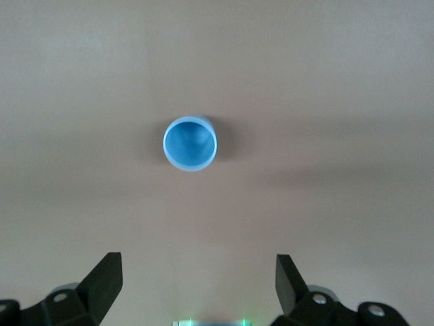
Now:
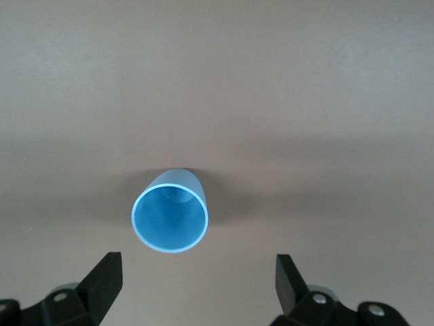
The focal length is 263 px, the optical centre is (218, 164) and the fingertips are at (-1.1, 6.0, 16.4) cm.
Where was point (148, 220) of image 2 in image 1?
[174, 148]
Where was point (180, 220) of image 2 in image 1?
[197, 153]
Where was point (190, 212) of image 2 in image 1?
[204, 148]
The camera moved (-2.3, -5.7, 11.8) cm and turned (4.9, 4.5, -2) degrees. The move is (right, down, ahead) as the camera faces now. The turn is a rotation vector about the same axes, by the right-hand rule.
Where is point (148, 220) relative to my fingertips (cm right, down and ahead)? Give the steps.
Match in image 1: (174, 148)
Lens distortion: small
With the camera's turn undone = (174, 148) rotated by (-4.9, -4.5, 2) degrees = (153, 169)
Disparity in y = 169 - 220 = -51 px
Pixels from centre = 169 - 164 = 5 px
Depth = (focal length · move down - pixels from centre · move ahead) / disparity = (263 · (-5.7) - 5 · 11.8) / (-51) = (-1499.1 - 59) / (-51) = -1558.1 / (-51) = 30.6 cm
Right of the camera = (x - centre x) · depth / focal length = (148 - 218) · 30.6 / 263 = -8.1 cm
Down from the camera = (y - centre y) · depth / focal length = (220 - 164) · 30.6 / 263 = 6.5 cm
Offset = (right, down, depth) - fingertips = (-8.1, 6.5, 30.6) - (-1.1, 6.0, 16.4) = (-7.0, 0.5, 14.2) cm
Is that point where the fingertips would close? no
